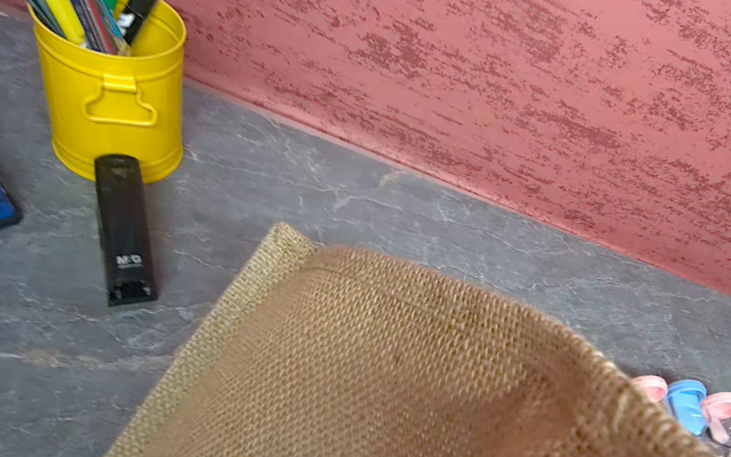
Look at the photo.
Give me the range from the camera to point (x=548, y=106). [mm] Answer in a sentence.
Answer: Point (x=548, y=106) sits about 515 millimeters away.
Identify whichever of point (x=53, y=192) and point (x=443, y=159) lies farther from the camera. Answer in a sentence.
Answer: That's point (x=443, y=159).
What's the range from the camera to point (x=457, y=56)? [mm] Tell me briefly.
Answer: Maybe 504 millimeters.
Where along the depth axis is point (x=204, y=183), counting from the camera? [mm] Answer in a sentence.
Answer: That's 478 millimeters.
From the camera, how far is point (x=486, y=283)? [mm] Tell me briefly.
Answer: Maybe 497 millimeters.
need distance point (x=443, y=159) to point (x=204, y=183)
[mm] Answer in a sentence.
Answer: It's about 268 millimeters.
